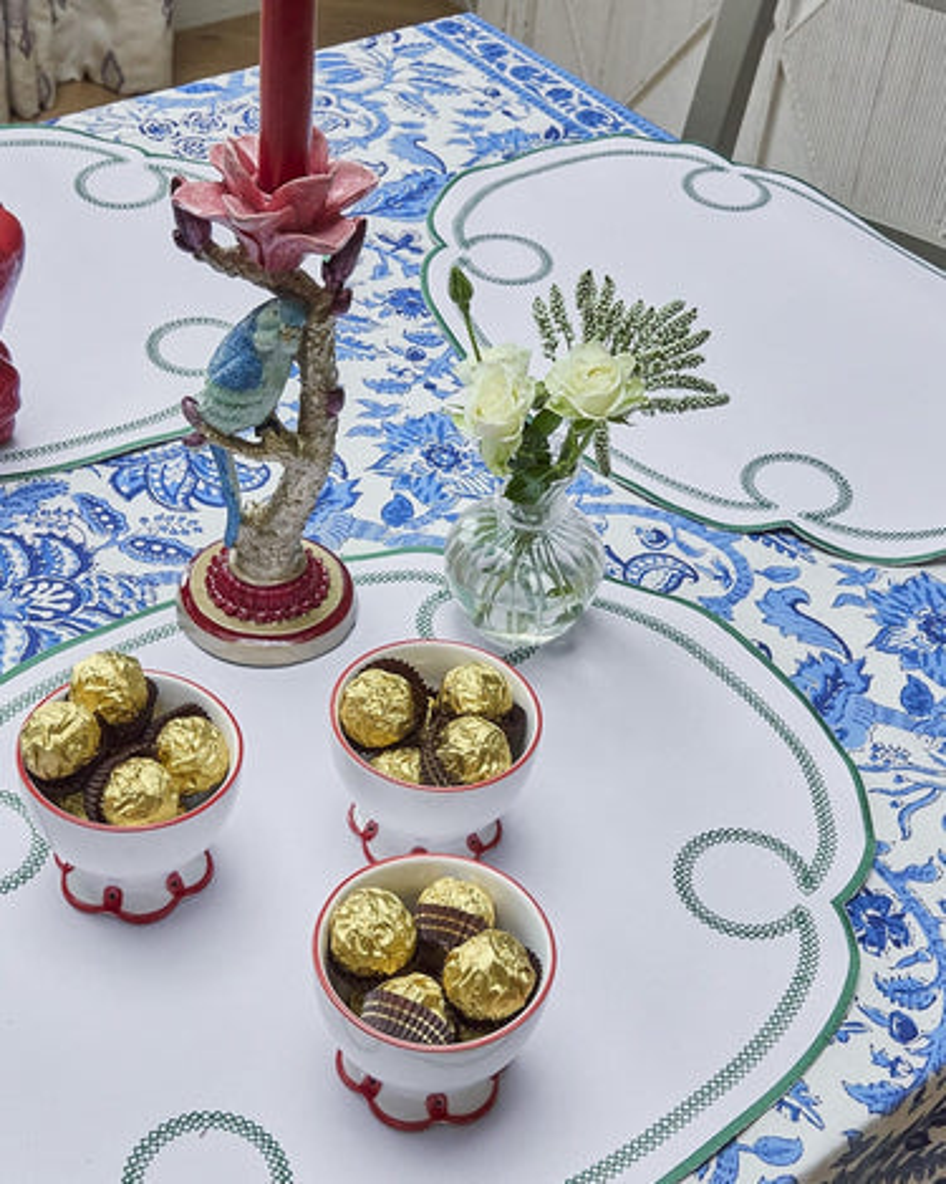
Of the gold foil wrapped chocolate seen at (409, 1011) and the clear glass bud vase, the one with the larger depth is the clear glass bud vase.
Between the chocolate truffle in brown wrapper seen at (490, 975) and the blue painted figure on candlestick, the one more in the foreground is the chocolate truffle in brown wrapper.
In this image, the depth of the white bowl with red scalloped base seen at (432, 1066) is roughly 82 centimeters.
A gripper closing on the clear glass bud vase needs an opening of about 7 centimeters.
